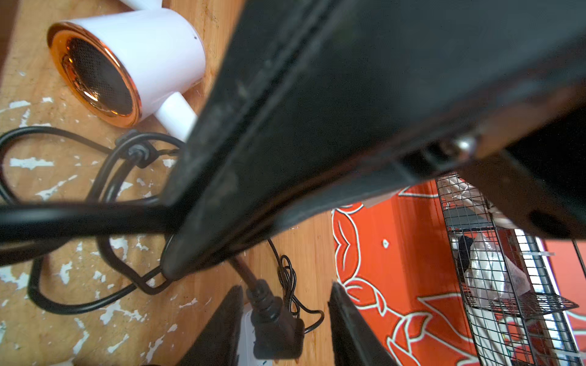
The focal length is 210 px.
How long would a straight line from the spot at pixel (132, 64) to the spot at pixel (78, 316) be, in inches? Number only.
7.4

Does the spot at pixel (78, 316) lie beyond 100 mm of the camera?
Yes

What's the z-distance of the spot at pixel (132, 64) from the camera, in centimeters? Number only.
15.8

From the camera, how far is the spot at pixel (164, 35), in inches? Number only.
7.2

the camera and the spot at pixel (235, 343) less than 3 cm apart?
No

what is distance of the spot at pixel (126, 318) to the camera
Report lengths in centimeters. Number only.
18.3

